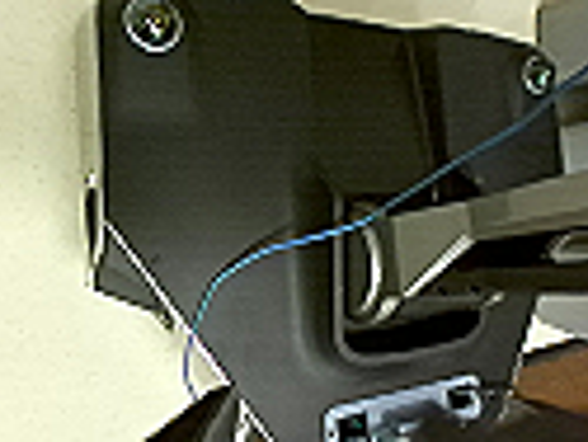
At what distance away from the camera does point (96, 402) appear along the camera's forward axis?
2.213ft

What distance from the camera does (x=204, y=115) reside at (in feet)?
1.434

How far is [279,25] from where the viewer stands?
18.61 inches

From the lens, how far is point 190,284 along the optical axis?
1.364 ft

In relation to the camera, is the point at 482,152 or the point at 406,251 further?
the point at 482,152

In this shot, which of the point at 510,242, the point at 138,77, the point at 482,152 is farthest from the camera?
the point at 482,152

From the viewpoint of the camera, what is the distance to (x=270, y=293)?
439mm

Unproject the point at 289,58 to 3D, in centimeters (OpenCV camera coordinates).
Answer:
(-0.5, -18.0, 47.3)

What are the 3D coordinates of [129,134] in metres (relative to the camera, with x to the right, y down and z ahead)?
(-0.159, -0.084, 0.413)

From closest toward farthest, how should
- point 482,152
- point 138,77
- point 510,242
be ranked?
point 510,242 < point 138,77 < point 482,152

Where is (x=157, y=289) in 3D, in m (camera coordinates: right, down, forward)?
(-0.130, 0.065, 0.407)

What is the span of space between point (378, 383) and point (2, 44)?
69.2 centimetres

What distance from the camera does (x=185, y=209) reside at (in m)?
0.422

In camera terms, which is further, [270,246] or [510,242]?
[270,246]

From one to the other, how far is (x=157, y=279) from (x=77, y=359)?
36.6cm

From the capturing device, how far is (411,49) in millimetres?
592

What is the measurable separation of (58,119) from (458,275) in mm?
604

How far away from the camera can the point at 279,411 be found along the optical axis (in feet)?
1.435

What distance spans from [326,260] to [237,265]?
0.091 m

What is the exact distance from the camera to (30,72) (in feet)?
2.071

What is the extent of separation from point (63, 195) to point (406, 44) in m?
0.552

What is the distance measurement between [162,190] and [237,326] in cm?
15.4
